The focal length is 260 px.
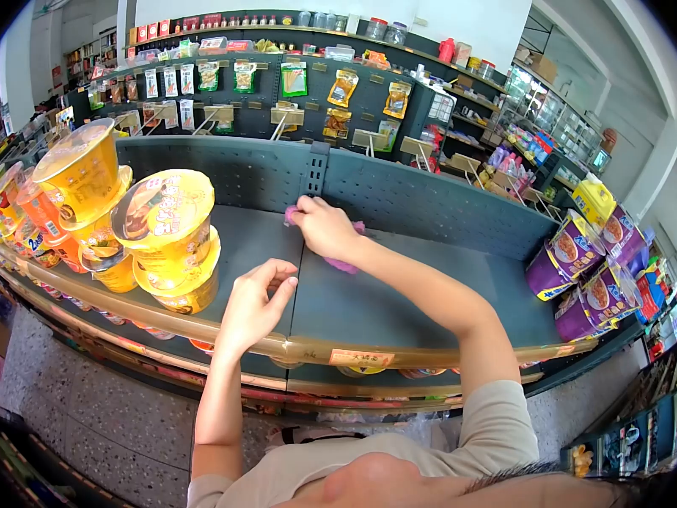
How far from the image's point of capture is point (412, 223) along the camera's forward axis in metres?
0.527

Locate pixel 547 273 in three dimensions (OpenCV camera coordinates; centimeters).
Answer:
(51.2, 4.5, 48.2)

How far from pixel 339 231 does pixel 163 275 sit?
0.852 feet

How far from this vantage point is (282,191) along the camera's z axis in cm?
48.4

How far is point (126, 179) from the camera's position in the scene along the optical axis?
0.259 meters

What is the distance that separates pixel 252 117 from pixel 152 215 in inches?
67.30

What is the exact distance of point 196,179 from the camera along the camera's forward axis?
0.282 metres

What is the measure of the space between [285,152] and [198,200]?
0.208m

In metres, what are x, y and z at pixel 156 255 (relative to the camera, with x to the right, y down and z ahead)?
(-0.198, 0.001, 0.234)

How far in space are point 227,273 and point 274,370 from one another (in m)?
0.302

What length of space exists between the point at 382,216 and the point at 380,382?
0.431 m

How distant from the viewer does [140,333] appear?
20.70 inches

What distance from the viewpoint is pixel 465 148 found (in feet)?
10.756

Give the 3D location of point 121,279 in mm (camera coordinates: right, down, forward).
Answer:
(-340, 39, 300)

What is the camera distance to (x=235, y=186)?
482 millimetres

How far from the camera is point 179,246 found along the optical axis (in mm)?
242

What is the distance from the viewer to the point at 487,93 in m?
2.831

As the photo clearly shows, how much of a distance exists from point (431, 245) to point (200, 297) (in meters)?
0.467
